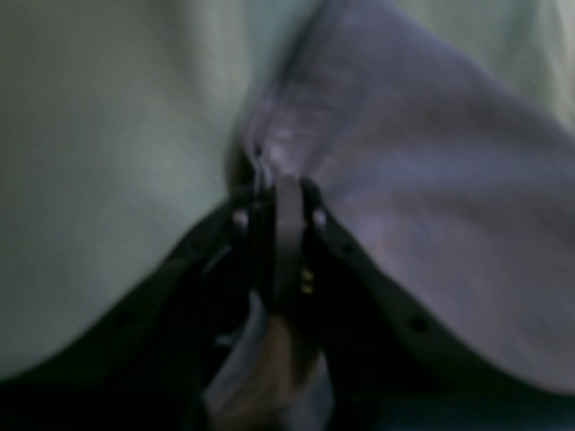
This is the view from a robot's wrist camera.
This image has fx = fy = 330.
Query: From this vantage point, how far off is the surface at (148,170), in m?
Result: Depth: 0.103 m.
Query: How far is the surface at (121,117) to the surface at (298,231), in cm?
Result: That's roughly 6.6 cm.
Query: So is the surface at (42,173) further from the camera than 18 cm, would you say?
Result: No.
